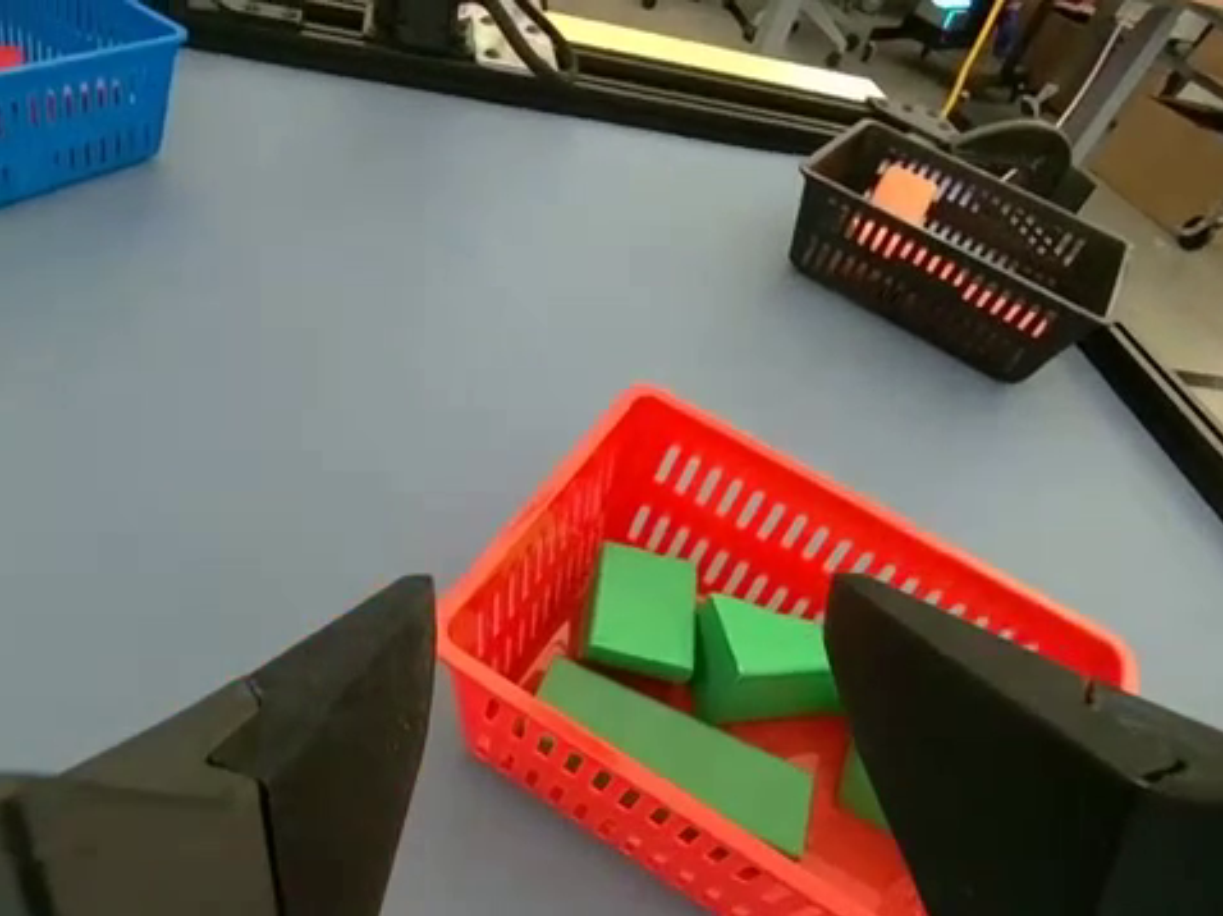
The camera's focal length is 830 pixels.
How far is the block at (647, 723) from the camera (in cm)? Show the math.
Real span ~ 7.4 cm
Edge pixels: (551, 666), (808, 820)
Span in pixels = sqrt((808 - 551)**2 + (820 - 666)**2) = 300 px
Distance = focal length * real span / span in pixels = 830 * 7.4 / 300 = 20.5 cm
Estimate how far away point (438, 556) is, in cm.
25.7
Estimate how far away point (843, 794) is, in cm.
22.5
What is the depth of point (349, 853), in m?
0.074
